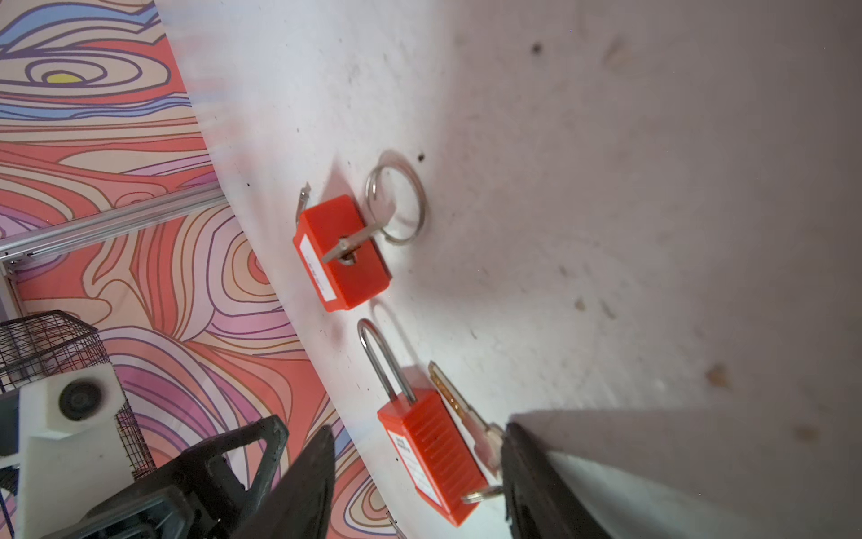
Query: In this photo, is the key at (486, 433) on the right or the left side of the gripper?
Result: Right
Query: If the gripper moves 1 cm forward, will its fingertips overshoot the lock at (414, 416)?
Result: No
